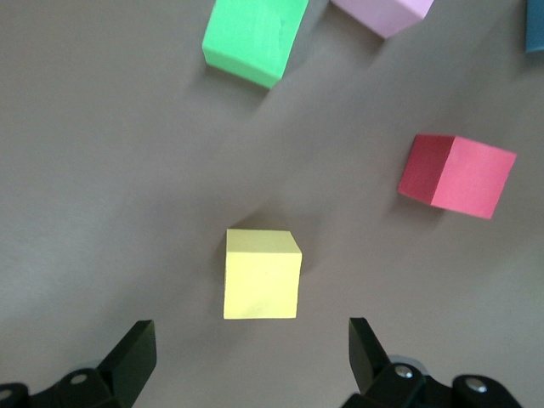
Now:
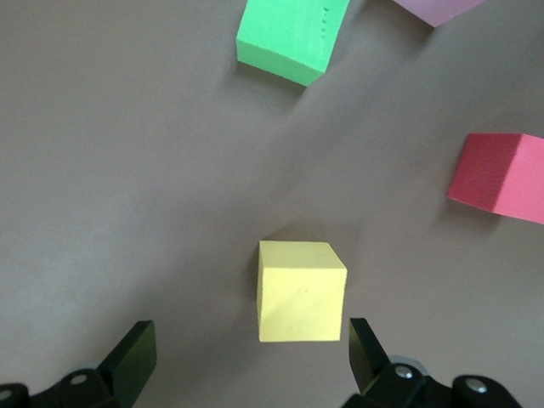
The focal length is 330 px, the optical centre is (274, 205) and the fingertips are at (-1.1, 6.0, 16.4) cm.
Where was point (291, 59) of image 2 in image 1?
[253, 65]
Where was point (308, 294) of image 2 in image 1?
[268, 276]
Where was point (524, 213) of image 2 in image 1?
[457, 206]
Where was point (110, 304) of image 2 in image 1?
[87, 288]
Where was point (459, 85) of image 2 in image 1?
[407, 91]
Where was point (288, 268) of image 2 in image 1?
[250, 252]
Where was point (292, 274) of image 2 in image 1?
[253, 257]
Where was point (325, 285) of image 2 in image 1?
[283, 268]
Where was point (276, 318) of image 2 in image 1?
[239, 298]
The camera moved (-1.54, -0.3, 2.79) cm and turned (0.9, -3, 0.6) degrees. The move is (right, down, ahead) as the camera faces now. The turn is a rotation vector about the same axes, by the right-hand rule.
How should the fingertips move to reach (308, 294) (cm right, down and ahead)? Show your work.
In image 1: (268, 276)
Lens distortion: small
Corrected for the turn = (268, 276) rotated by (-0.9, 3, -0.6) degrees = (286, 281)
Shift in x = 286 − 308 = -22 px
Pixels from centre = 286 − 274 = 12 px
Depth = (focal length × move right − pixels from centre × move ahead) ÷ shift = (330 × (-1.54) − 12 × 2.79) ÷ (-22) = (-508.2 − 33.48) ÷ (-22) = -541.68 ÷ (-22) = 24.6 cm
Right of the camera = (x − centre x) × depth ÷ focal length = (308 − 274) × 24.6 ÷ 330 = 2.5 cm
Down from the camera = (y − centre y) × depth ÷ focal length = (294 − 205) × 24.6 ÷ 330 = 6.6 cm
From the fingertips = (right, down, depth) − fingertips = (2.5, 6.6, 24.6) − (-1.1, 6.0, 16.4) = (3.6, 0.6, 8.2) cm
Between the fingers? no
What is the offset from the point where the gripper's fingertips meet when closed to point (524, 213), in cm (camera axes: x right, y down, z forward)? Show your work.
In image 1: (457, 206)
Lens distortion: small
Corrected for the turn = (457, 206) rotated by (-0.9, 3, -0.6) degrees = (480, 209)
Shift in x = 480 − 524 = -44 px
Pixels from centre = 480 − 274 = 206 px
Depth = (focal length × move right − pixels from centre × move ahead) ÷ shift = (330 × (-1.54) − 206 × 2.79) ÷ (-44) = (-508.2 − 574.74) ÷ (-44) = -1082.94 ÷ (-44) = 24.6 cm
Right of the camera ≈ 18.9 cm
Down from the camera ≈ 0.6 cm
From the fingertips = (right, down, depth) − fingertips = (18.9, 0.6, 24.6) − (-1.1, 6.0, 16.4) = (20.0, -5.4, 8.2) cm
Between the fingers? no
